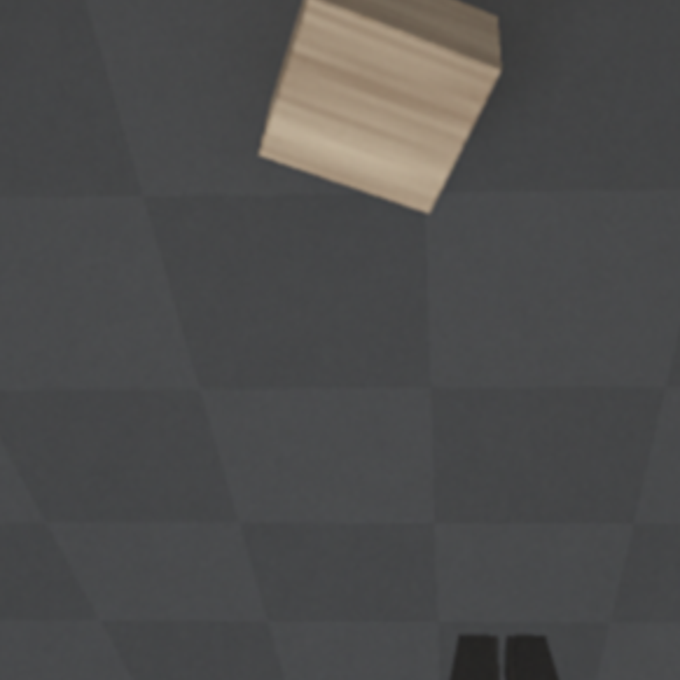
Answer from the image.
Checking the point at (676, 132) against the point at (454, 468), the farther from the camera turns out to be the point at (454, 468).
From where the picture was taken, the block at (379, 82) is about 15.3 centimeters away.
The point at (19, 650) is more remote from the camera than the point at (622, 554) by 6.6 centimeters.
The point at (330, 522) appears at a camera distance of 27.0 centimeters.
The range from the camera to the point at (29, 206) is 20.0 centimeters.
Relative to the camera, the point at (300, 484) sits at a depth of 25.9 centimeters.
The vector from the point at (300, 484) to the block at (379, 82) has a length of 13.3 centimeters.
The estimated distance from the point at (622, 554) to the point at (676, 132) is 14.1 centimeters.
